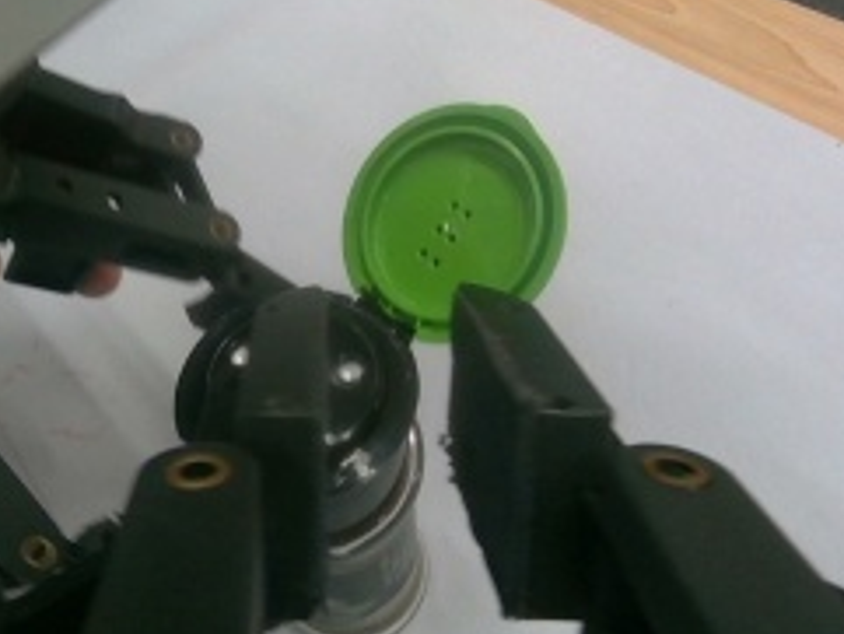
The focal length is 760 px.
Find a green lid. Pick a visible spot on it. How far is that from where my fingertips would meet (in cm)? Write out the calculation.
Where the fingertips would meet: pixel (381, 351), depth ≈ 11.2 cm
Green lid: pixel (453, 222), depth ≈ 13.1 cm
Forward = object depth - fingertip depth = 13.1 - 11.2 = 1.9 cm
Right of the fingertips ≈ 1.4 cm
Down from the fingertips ≈ -2.1 cm
Straight-line distance = √(forward² + right² + down²) = √(1.9² + 1.4² + (-2.1)²) = 3.2 cm
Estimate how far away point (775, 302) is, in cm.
24.2
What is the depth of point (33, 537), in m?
0.119
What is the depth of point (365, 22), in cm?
35.7
